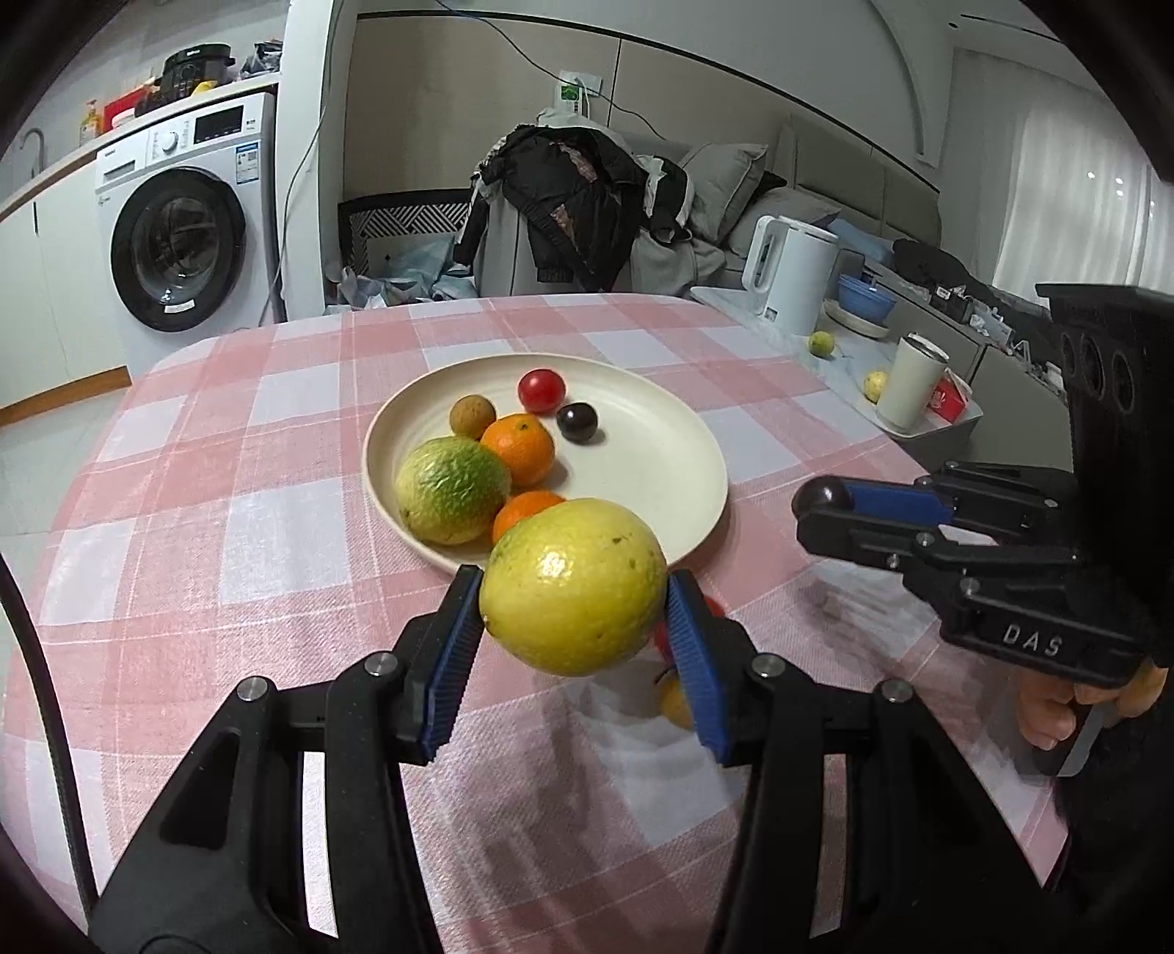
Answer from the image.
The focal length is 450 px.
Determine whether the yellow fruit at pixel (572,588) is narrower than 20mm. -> No
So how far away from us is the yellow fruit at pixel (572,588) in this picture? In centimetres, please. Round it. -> 10cm or so.
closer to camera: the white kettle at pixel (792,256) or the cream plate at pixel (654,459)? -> The cream plate, it seems.
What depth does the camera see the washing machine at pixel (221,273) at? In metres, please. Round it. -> Estimated at 0.83m.
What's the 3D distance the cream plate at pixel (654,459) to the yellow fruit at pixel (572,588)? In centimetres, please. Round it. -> Close to 19cm.
